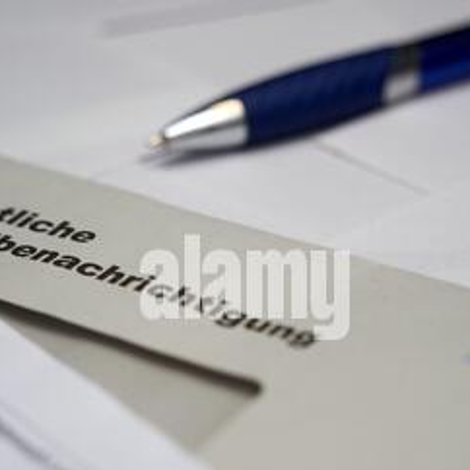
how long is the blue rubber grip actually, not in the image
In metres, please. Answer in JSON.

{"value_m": 0.036}

